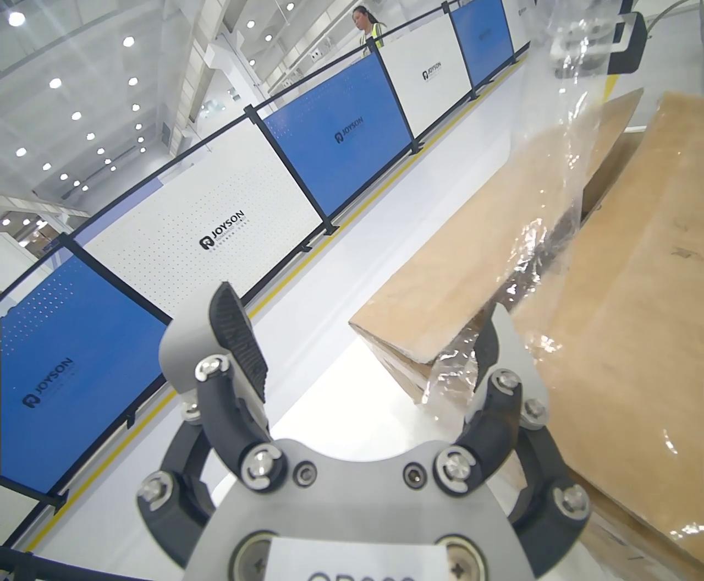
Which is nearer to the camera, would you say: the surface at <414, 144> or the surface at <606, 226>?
the surface at <606, 226>
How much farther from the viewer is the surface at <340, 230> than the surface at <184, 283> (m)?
0.55 metres
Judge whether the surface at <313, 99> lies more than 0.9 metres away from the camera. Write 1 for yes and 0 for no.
1
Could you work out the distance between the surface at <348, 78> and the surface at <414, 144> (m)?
0.93 metres
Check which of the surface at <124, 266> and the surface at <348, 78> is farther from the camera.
the surface at <348, 78>
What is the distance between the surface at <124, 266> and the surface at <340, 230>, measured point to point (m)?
1.59 metres
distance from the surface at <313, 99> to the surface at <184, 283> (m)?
1.77 metres
